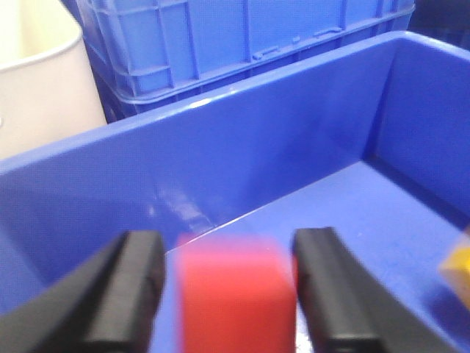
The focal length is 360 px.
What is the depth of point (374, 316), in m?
0.07
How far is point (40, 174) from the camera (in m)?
0.30
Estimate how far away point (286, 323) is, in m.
0.10
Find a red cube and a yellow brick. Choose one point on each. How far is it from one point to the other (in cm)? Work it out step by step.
Red cube: at (233, 295), depth ≈ 10.2 cm
Yellow brick: at (459, 268), depth ≈ 30.8 cm
Gap across the image ≈ 20.2 cm
Depth gap = 30.8 − 10.2 = 20.6 cm
Distance = √(gap across the image² + depth gap²) = √(20.2² + 20.6²) = 28.9 cm
